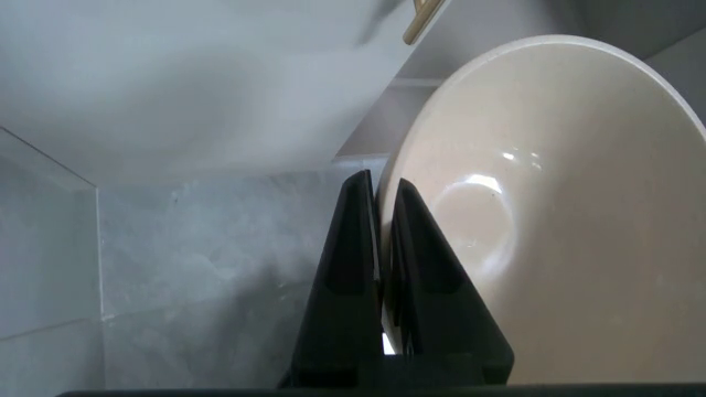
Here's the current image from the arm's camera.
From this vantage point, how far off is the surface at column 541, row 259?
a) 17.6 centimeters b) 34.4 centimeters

a

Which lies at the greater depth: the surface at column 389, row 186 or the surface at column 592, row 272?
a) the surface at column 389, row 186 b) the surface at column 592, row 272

b

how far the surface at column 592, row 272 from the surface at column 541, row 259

2.3 centimeters

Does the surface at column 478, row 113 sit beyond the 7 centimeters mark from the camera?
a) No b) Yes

b

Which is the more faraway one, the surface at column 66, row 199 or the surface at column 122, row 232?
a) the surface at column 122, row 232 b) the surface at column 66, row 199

a

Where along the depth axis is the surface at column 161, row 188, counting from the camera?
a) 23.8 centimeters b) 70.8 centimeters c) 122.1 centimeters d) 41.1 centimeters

b

